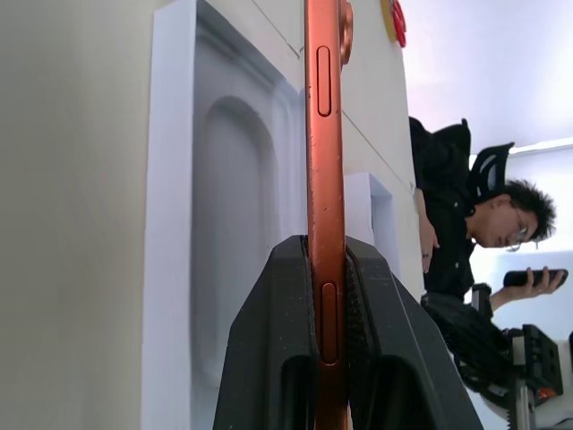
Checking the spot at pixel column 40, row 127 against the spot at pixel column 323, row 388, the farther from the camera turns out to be the spot at pixel column 40, row 127.
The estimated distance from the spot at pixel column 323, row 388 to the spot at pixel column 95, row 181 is nine centimetres.
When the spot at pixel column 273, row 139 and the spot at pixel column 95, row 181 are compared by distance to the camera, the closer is the spot at pixel column 95, row 181.
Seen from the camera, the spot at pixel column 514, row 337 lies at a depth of twenty-three centimetres.
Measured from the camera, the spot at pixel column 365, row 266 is seven centimetres away.
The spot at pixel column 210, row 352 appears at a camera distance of fourteen centimetres.
